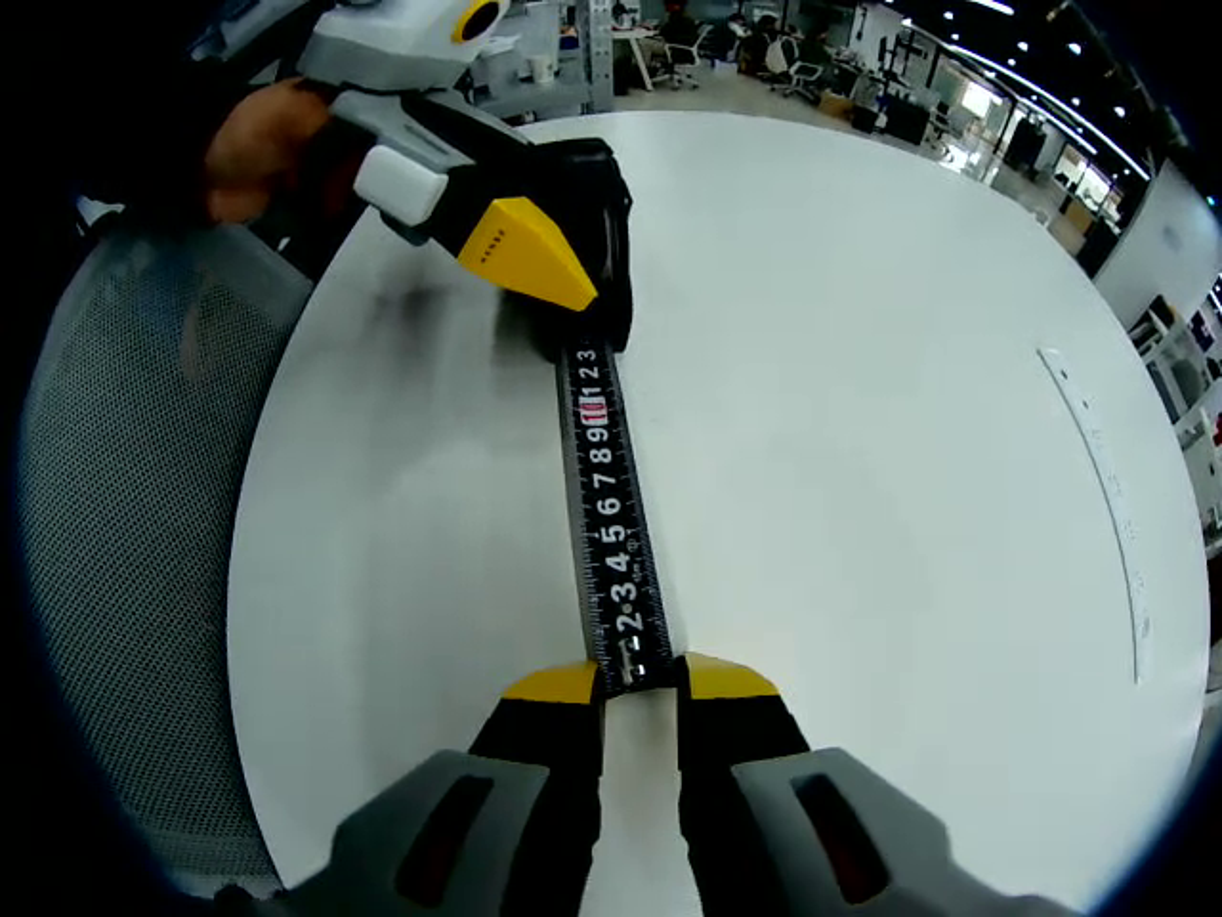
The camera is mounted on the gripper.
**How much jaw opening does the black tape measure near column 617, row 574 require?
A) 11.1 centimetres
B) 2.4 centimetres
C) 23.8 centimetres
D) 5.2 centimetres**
B) 2.4 centimetres

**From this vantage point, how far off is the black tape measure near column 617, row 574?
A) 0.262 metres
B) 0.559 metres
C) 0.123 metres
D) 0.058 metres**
C) 0.123 metres

